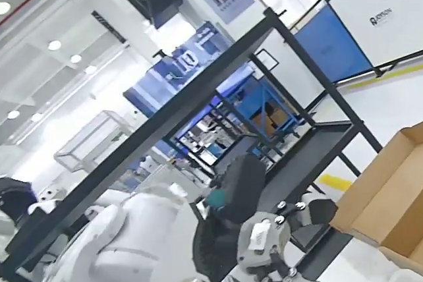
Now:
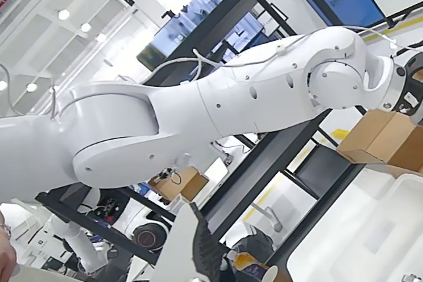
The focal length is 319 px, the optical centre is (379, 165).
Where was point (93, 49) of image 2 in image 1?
[81, 80]
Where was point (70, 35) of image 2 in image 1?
[59, 66]
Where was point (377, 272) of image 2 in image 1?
out of view
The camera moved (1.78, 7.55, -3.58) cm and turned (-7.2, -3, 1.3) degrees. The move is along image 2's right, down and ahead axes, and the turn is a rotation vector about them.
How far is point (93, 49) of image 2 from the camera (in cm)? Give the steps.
In image 1: (81, 80)
Lens distortion: too large to triangulate
Depth by eye ~ 407.0 cm
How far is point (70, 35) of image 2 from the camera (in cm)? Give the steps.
In image 1: (59, 66)
Lens distortion: too large to triangulate
Depth by eye ~ 393.9 cm
